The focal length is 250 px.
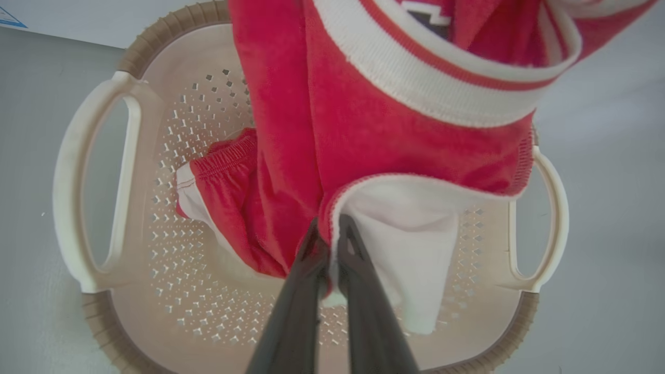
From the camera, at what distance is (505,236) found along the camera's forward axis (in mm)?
179

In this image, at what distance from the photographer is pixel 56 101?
0.235 meters

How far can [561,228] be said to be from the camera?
14.6 cm

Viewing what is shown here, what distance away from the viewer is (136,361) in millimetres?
125

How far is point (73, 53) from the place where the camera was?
0.239m
